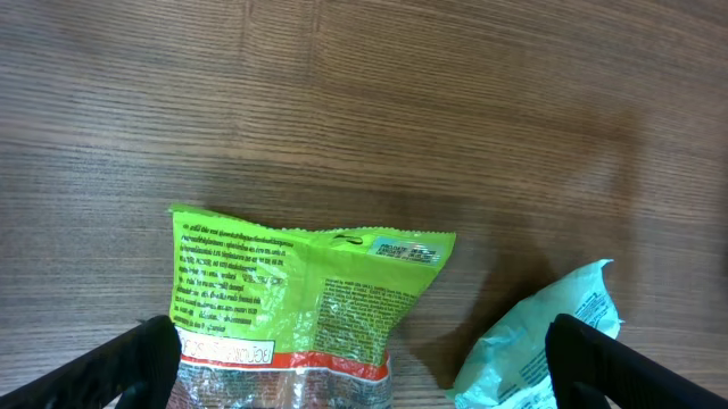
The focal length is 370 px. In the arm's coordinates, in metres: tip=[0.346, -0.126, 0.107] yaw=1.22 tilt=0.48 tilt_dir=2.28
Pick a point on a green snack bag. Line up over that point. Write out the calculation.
Green snack bag: at (294, 297)
Going straight down, the gripper lands at: (317, 265)
Gap right in the picture ≈ -0.012 m
Gap up in the picture ≈ -0.014 m
Picture right, in the arm's axes = (cos(yaw), sin(yaw)) = (cos(1.22), sin(1.22)) = (0.344, 0.939)
Picture up, in the arm's axes = (-sin(yaw), cos(yaw)) = (-0.939, 0.344)
Move = gap right · picture right + gap up · picture up = -0.012 · (0.344, 0.939) + (-0.014) · (-0.939, 0.344) = (0.009, -0.016) m
Goal = tip + move = (0.346, -0.126) + (0.009, -0.016) = (0.355, -0.142) m
Length of the move = √(0.009² + (-0.016)²) = 0.018 m
Lined up before moving (within 0.02 m)? 0.018 < 0.02, so yes
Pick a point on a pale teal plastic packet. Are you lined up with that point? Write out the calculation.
Pale teal plastic packet: at (504, 380)
Going straight down, the gripper lands at: (317, 265)
Gap right in the picture ≈ 0.108 m
Gap up in the picture ≈ -0.071 m
Picture right, in the arm's axes = (cos(yaw), sin(yaw)) = (cos(1.22), sin(1.22)) = (0.344, 0.939)
Picture up, in the arm's axes = (-sin(yaw), cos(yaw)) = (-0.939, 0.344)
Move = gap right · picture right + gap up · picture up = 0.108 · (0.344, 0.939) + (-0.071) · (-0.939, 0.344) = (0.104, 0.077) m
Goal = tip + move = (0.346, -0.126) + (0.104, 0.077) = (0.450, -0.049) m
Length of the move = √(0.104² + 0.077²) = 0.129 m
Lined up (within 0.02 m)? 0.129 ≥ 0.02, so no
